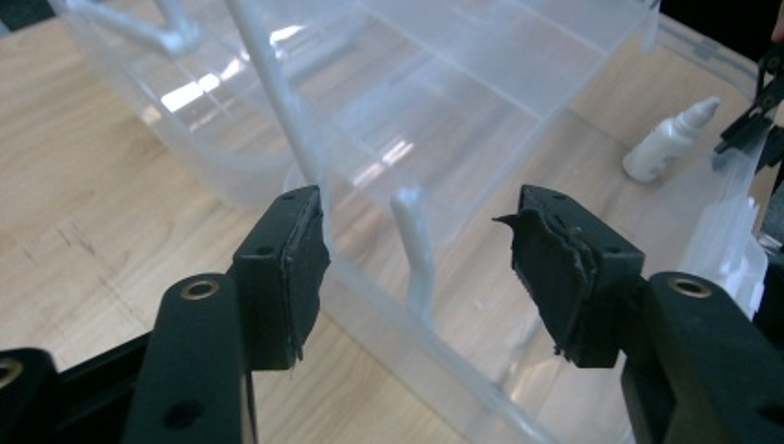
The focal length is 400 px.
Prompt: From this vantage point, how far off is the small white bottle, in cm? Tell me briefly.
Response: Maybe 31.6 centimetres.

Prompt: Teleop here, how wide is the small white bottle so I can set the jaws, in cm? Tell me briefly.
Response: 2.9 centimetres or so.

